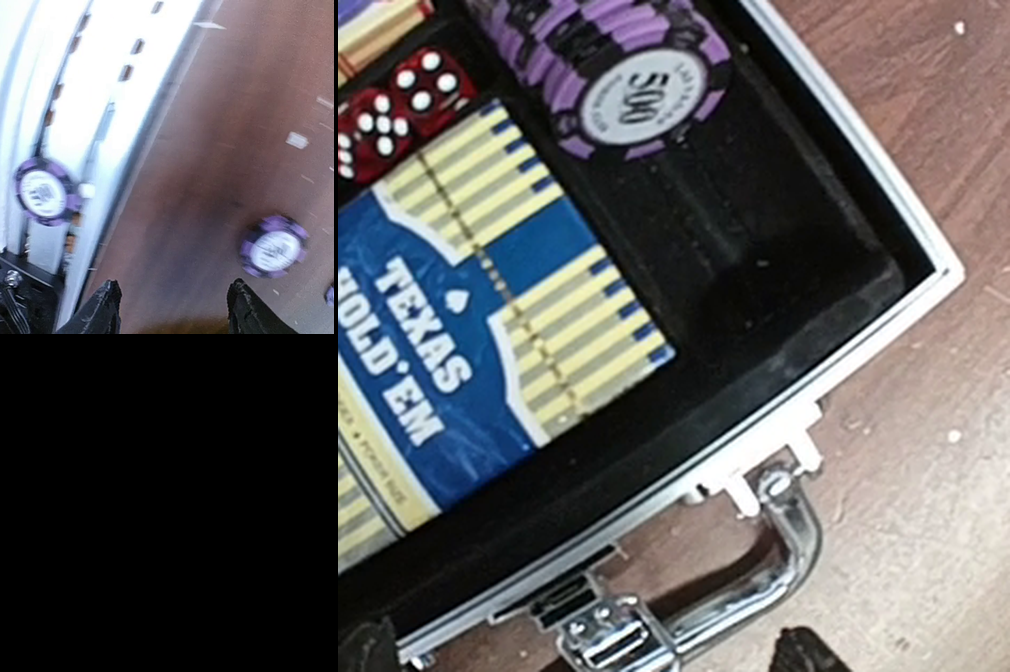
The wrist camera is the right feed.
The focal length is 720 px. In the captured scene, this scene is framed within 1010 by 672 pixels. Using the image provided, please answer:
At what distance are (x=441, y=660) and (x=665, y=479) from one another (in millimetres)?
79

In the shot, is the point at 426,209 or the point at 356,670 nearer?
the point at 356,670

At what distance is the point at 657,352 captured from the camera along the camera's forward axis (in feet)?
0.458

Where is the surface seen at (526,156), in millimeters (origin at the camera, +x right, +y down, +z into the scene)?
(-30, -36, 140)

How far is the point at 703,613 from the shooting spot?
0.156 metres

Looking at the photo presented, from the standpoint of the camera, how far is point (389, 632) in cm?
8.9

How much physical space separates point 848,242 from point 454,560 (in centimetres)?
10.0

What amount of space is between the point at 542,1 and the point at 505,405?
0.079 meters

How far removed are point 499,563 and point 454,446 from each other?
2.5 cm

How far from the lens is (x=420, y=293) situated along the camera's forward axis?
0.136m

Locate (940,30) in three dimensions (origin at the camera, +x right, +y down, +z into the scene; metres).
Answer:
(0.076, -0.082, 0.177)

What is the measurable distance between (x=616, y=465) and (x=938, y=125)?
0.122 meters

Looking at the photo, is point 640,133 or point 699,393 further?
point 640,133

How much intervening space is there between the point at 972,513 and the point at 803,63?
0.379 ft

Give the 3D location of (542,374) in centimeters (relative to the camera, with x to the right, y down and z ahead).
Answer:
(-2.5, 0.7, 13.7)

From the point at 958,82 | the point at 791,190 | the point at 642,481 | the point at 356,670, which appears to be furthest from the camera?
the point at 958,82

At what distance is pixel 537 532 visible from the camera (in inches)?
4.92

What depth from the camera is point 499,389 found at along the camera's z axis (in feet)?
0.445

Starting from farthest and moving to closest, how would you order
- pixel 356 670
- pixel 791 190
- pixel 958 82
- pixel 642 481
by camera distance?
pixel 958 82 > pixel 791 190 > pixel 642 481 > pixel 356 670

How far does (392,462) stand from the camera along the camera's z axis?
0.133 meters

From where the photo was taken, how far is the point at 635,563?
0.161 m

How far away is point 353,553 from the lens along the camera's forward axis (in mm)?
132

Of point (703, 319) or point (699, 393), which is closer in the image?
point (699, 393)
